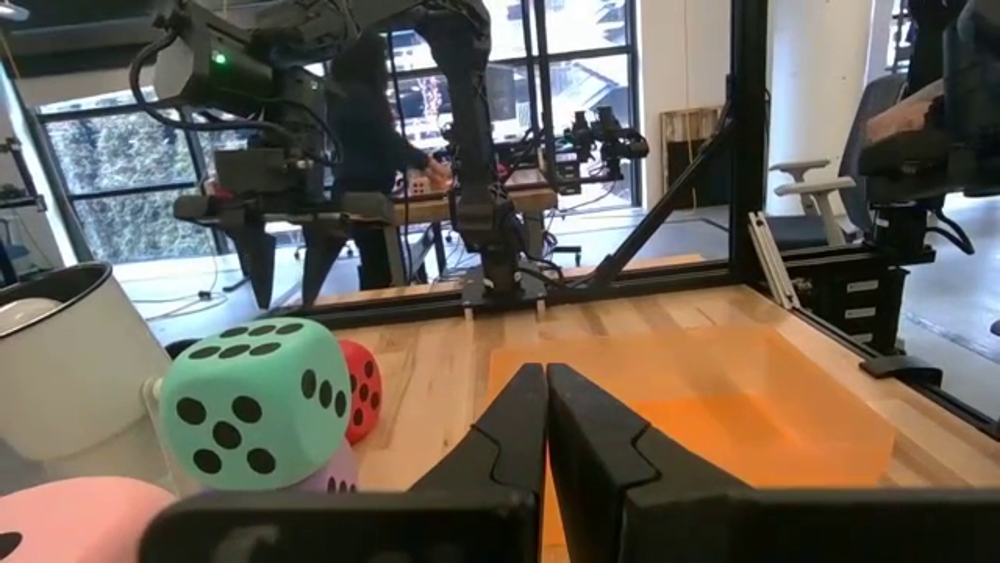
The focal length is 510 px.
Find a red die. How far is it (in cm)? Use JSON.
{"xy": [363, 368], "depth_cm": 48.0}
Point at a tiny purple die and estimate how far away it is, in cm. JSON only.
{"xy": [335, 479], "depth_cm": 33.0}
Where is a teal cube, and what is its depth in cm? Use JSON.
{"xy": [255, 393], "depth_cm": 26.6}
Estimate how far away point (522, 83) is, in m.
3.53
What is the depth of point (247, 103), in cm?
40.6
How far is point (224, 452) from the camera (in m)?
0.28
